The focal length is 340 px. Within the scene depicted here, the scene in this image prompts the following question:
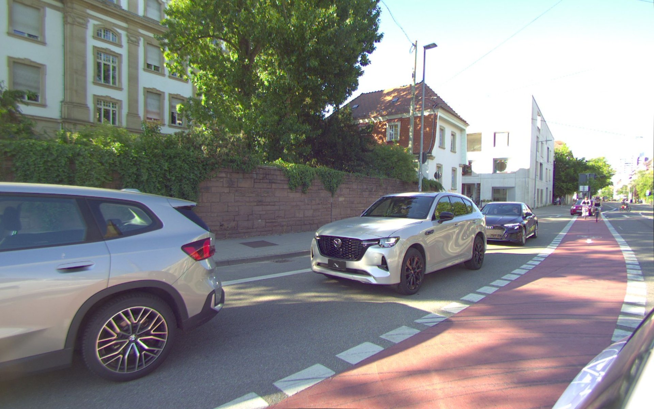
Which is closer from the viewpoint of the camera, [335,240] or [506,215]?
[335,240]

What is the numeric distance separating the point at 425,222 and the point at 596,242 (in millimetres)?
9209

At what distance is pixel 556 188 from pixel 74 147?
3047 inches

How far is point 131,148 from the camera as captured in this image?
898 centimetres

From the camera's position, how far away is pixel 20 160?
25.4 feet

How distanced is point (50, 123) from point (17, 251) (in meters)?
29.1

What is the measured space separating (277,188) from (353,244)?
7218 millimetres

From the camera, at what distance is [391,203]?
7727 mm

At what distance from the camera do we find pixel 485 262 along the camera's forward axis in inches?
320

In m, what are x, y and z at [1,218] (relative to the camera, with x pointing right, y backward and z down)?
(-2.48, -2.62, 0.13)

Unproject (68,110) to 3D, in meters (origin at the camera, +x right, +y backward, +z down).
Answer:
(-18.84, -25.06, -6.40)

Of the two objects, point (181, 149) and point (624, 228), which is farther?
point (624, 228)

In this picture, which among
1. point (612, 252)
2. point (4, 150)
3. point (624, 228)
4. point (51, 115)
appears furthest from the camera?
point (51, 115)

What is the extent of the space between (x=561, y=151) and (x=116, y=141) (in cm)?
7753

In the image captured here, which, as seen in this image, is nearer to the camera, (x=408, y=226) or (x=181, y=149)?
(x=408, y=226)

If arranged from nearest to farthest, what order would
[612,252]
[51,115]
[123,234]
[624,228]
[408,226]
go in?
[123,234] → [408,226] → [612,252] → [624,228] → [51,115]

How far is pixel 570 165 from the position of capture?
6785 centimetres

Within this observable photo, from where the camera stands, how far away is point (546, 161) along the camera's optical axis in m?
52.1

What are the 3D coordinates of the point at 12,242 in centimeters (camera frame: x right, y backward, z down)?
(-279, -305, 36)

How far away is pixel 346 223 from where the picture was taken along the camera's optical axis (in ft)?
19.5

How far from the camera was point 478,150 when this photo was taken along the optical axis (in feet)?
148

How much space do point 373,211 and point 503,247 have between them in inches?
227

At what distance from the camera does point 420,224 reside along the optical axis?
572 cm
